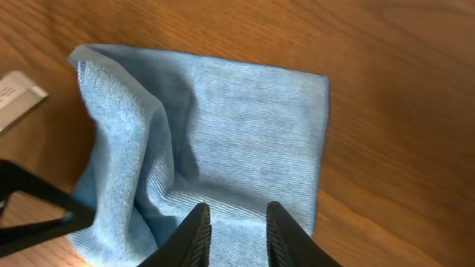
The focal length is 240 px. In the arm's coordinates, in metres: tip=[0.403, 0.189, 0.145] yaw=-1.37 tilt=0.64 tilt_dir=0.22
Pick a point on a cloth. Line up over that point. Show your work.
Cloth: pixel (211, 122)
Spot straight below the gripper: (238, 199)
Gap right in the image ≈ -0.028 m
Gap up in the image ≈ 0.079 m
Image right, in the arm's axes = (cos(yaw), sin(yaw)) = (cos(-1.37), sin(-1.37)) = (0.199, -0.980)
Image up, in the arm's axes = (-sin(yaw), cos(yaw)) = (0.980, 0.199)
Move = gap right × image right + gap up × image up = -0.028 × (0.199, -0.980) + 0.079 × (0.980, 0.199) = (0.072, 0.043) m
New position = tip + move = (0.403, 0.189) + (0.072, 0.043) = (0.475, 0.232) m
Length of the move = √(0.072² + 0.043²) = 0.084 m
Lined up before the move (within 0.02 m)? 0.084 ≥ 0.02, so no
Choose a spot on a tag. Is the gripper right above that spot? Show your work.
Tag: pixel (22, 95)
Spot straight below the gripper: (238, 199)
Gap right in the image ≈ -0.151 m
Gap up in the image ≈ 0.075 m
Image right, in the arm's axes = (cos(yaw), sin(yaw)) = (cos(-1.37), sin(-1.37)) = (0.199, -0.980)
Image up, in the arm's axes = (-sin(yaw), cos(yaw)) = (0.980, 0.199)
Move = gap right × image right + gap up × image up = -0.151 × (0.199, -0.980) + 0.075 × (0.980, 0.199) = (0.043, 0.163) m
New position = tip + move = (0.403, 0.189) + (0.043, 0.163) = (0.446, 0.352) m
Length of the move = √(0.043² + 0.163²) = 0.169 m
Lined up (within 0.02 m)? 0.169 ≥ 0.02, so no
